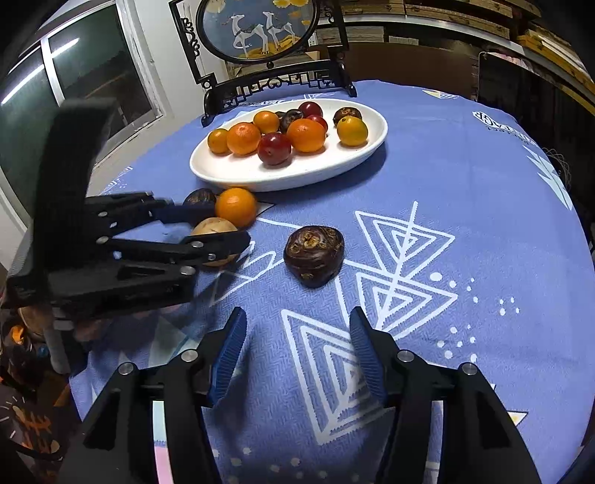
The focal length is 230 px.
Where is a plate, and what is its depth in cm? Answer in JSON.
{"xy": [228, 170], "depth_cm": 26.9}
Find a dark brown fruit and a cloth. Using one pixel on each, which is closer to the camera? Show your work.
Dark brown fruit: at (315, 249), depth ≈ 14.6 cm
Cloth: at (459, 214), depth ≈ 16.6 cm
Comparison: 14.6 < 16.6
Closer: dark brown fruit
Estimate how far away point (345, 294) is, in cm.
14.5
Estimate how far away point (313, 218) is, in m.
0.20
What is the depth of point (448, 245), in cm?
15.0
